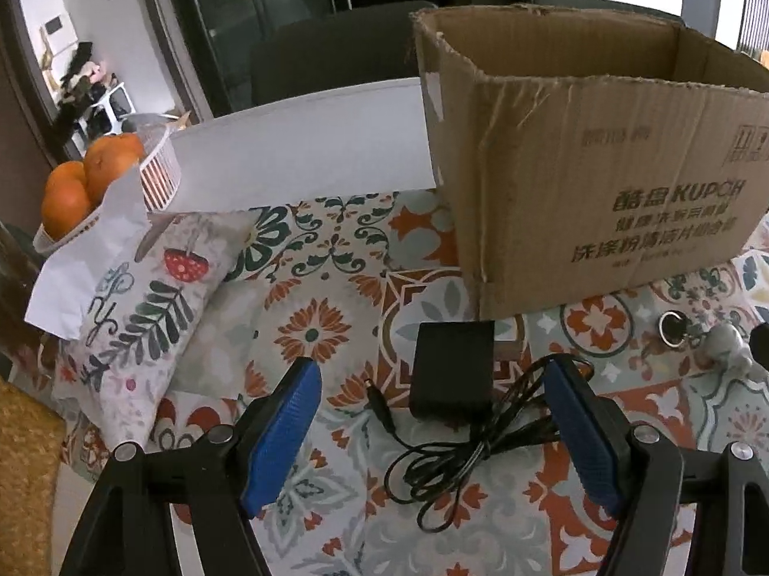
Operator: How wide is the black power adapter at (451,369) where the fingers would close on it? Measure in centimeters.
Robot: 4.1 cm
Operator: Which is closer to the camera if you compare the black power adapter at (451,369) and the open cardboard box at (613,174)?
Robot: the open cardboard box
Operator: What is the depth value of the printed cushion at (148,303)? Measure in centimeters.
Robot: 19.5 cm
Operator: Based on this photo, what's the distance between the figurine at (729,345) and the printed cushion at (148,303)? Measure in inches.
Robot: 14.9 in
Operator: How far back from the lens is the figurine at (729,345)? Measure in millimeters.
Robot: 161 mm
